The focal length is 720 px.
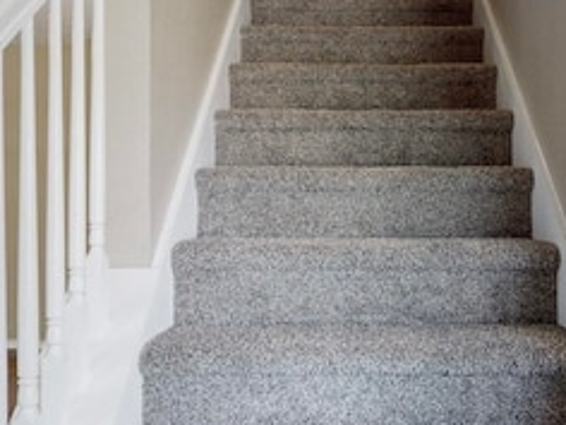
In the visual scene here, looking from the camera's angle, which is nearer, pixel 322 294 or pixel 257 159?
pixel 322 294

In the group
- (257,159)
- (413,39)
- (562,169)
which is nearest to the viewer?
(562,169)

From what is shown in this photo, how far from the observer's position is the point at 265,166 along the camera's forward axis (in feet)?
6.37

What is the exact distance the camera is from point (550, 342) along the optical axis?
131 cm

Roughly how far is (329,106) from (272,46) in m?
0.36

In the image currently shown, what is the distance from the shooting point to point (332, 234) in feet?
5.76

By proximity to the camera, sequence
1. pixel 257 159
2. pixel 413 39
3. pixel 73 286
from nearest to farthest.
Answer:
pixel 73 286, pixel 257 159, pixel 413 39

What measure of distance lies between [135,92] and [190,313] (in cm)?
48

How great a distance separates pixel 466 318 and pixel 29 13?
102 cm

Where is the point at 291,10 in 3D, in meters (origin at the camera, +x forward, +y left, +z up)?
(2.56, -0.04, 0.72)

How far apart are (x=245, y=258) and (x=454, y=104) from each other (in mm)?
921

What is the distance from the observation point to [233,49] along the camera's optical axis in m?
2.26

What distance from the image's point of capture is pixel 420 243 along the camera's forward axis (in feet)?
5.12

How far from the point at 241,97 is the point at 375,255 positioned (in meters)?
0.85

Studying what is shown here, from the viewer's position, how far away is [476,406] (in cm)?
129

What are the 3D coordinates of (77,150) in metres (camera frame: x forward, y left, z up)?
(1.25, 0.33, 0.10)

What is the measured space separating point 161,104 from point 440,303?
0.72 metres

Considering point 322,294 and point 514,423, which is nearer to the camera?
point 514,423

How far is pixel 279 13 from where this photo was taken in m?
2.56

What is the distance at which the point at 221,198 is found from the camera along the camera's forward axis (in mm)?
1786

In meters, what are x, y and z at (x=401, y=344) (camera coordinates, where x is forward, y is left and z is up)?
(1.35, -0.23, -0.25)

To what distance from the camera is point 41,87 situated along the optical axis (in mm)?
5370
